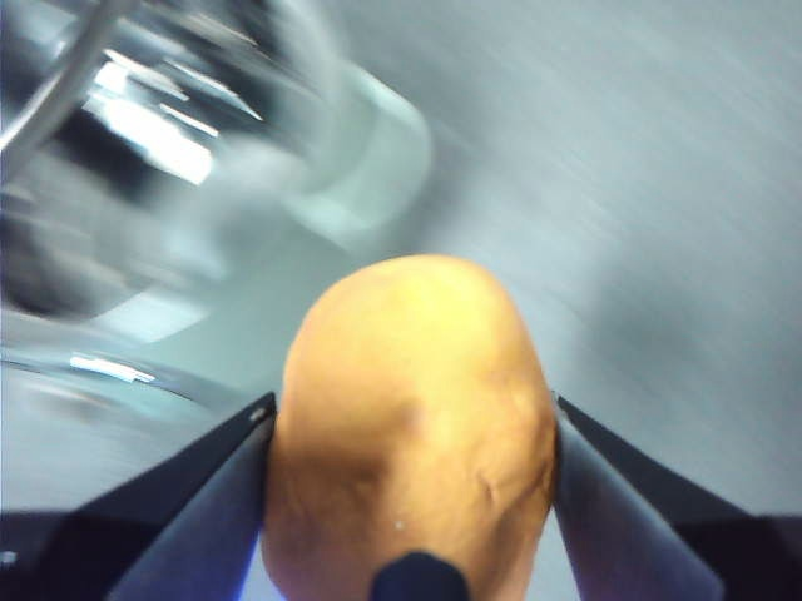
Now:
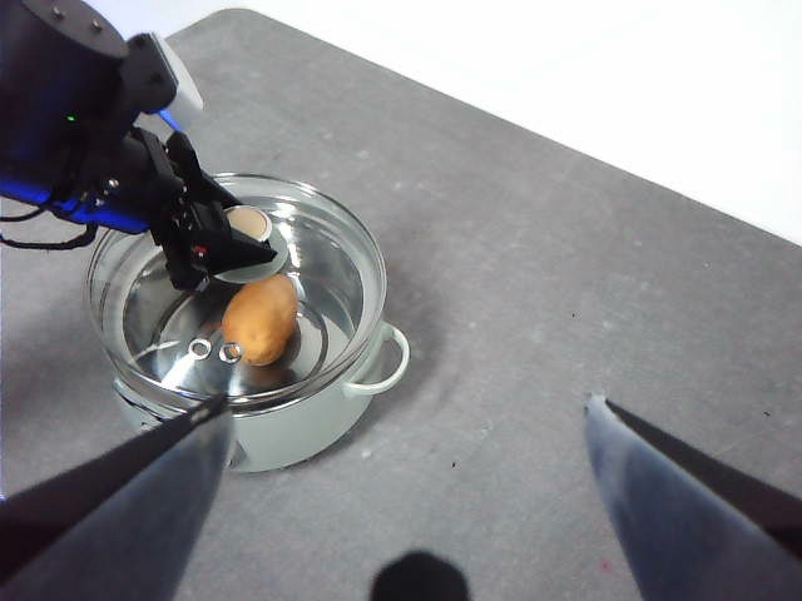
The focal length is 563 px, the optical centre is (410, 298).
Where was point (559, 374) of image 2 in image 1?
[716, 99]
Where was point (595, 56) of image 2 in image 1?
out of view
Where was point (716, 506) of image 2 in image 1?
on the gripper
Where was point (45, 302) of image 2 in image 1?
out of view
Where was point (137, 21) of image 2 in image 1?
out of view
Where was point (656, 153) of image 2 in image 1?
out of view
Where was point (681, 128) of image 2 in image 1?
out of view
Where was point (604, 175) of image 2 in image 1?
out of view
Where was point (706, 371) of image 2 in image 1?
out of view
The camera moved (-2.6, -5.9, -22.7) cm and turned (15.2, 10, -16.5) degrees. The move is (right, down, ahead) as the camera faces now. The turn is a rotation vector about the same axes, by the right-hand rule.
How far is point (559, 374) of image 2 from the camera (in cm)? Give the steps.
Same point in image 1: (716, 99)
Lens distortion: small
Corrected for the turn = (716, 99) rotated by (-15.2, -10, 16.5) degrees = (609, 333)
Parallax in x = 609 - 559 = 50 px
Pixels from centre = 609 - 410 = 199 px
Depth = (focal length * move right - pixels from centre * move ahead) / parallax = (563 * (-2.6) - 199 * (-22.7)) / 50 = (-1463.8 - (-4517.3)) / 50 = 3053.5 / 50 = 61.1 cm
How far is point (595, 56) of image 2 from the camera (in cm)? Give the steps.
Same point in image 1: out of view, so can't triangulate
Depth by eye: about 75.0 cm
